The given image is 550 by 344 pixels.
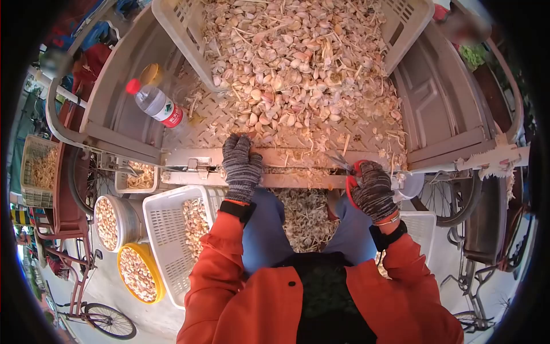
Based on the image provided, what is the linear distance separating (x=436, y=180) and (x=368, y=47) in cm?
39.2

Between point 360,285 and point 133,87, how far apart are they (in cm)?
55.9

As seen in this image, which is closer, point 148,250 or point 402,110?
point 402,110

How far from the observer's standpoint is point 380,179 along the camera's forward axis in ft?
1.01

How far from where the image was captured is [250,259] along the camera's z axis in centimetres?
42.0

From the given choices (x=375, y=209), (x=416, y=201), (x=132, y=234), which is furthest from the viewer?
(x=416, y=201)

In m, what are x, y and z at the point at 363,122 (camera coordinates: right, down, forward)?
(0.241, -0.146, 0.426)

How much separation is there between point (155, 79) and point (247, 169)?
0.32 m

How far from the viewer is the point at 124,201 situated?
688 millimetres

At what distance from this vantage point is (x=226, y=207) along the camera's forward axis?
343 millimetres

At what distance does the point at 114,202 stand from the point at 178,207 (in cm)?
37.8

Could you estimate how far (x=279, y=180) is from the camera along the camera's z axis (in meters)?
0.43

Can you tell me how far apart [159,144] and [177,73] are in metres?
0.26

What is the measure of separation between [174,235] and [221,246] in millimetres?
658

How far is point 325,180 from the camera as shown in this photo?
424 mm

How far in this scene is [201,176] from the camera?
444mm

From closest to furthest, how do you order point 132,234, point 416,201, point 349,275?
point 349,275, point 132,234, point 416,201

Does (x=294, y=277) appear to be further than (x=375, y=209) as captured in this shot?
No

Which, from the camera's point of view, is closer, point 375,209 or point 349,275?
point 349,275

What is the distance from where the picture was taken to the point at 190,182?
450mm

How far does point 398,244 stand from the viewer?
0.28 meters

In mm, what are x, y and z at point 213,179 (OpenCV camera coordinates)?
(-161, 12, 443)

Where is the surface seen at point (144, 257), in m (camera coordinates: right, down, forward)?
(-0.596, 0.373, 0.571)
